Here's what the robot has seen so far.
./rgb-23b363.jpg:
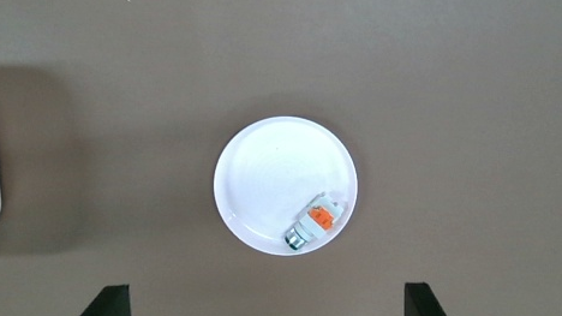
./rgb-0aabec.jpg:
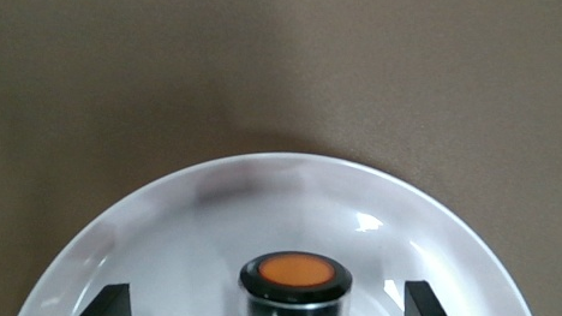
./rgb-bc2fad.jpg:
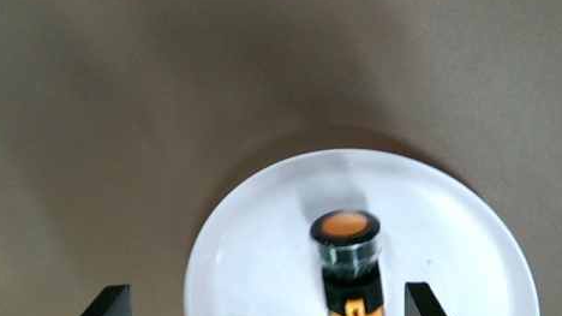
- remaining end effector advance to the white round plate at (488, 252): 6.9 cm
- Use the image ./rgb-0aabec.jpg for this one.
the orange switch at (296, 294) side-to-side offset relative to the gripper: 1.0 cm right
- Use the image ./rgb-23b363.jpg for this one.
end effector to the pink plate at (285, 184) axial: 44.2 cm
